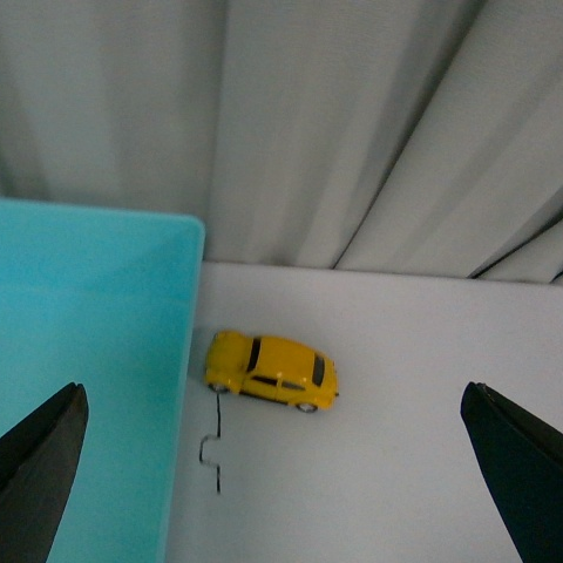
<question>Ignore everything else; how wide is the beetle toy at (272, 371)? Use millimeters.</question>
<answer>Looks like 51 mm.</answer>
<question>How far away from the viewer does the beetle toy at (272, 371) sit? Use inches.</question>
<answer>It's roughly 13.6 in from the lens.</answer>
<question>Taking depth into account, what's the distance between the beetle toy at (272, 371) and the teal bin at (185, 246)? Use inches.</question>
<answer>Straight line: 4.4 in.</answer>
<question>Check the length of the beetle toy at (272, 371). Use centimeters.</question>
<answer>It's about 10.4 cm long.</answer>
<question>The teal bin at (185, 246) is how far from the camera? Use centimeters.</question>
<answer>That's 35.5 cm.</answer>
